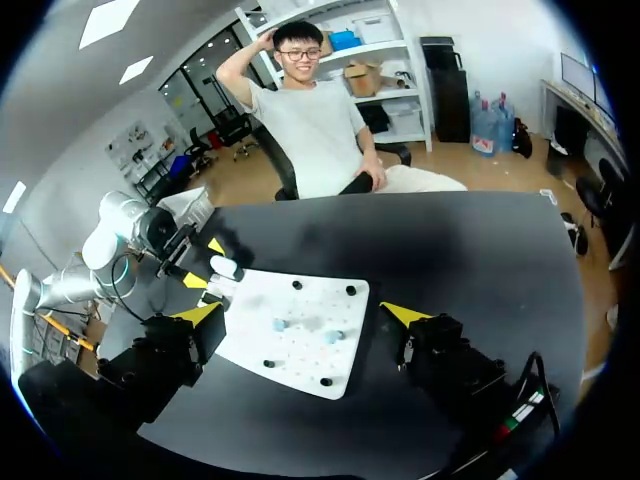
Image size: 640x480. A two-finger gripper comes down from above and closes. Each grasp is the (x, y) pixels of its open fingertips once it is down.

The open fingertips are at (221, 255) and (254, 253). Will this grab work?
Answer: No

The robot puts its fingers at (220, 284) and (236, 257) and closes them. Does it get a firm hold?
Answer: Yes

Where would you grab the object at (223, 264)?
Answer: [[224, 282], [235, 260]]

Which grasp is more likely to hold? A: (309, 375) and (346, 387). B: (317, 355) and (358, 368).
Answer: A

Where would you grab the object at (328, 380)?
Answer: [[313, 379], [341, 385]]

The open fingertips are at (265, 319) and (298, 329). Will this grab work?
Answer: Yes

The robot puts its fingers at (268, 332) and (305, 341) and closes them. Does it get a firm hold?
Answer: No

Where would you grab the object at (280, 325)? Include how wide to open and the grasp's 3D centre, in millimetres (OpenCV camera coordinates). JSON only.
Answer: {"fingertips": [[268, 320], [294, 327]], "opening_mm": 44, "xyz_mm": [-37, 124, 270]}

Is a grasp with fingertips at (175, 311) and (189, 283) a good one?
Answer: No

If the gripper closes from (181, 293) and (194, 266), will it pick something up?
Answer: Yes

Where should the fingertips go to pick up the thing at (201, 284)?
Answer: [[184, 292], [196, 270]]

